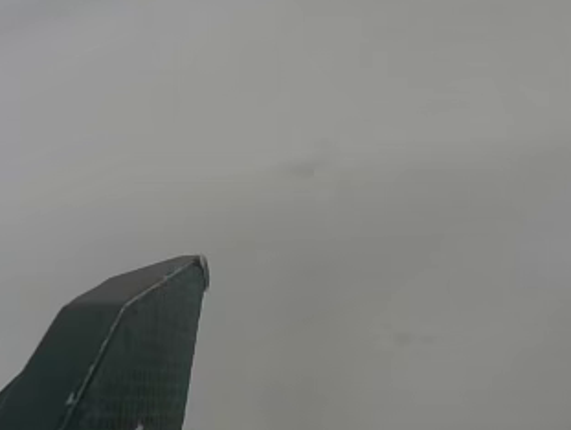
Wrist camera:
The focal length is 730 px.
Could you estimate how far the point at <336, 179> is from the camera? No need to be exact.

15 cm or so.

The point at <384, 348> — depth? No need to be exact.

12 cm or so.

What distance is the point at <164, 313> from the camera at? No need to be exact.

I'd say 9 cm.

